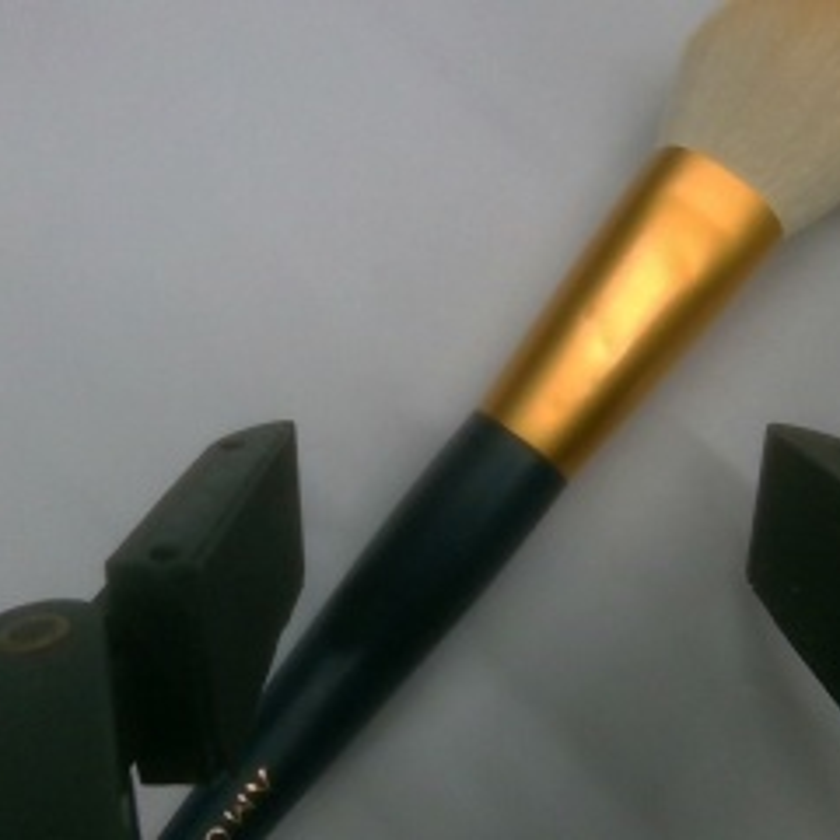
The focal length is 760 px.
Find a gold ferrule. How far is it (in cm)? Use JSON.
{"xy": [691, 229], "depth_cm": 9.7}
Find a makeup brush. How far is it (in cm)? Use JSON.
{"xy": [806, 92], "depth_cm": 9.3}
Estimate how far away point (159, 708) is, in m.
0.07
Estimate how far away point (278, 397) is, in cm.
11.6
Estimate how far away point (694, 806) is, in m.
0.10
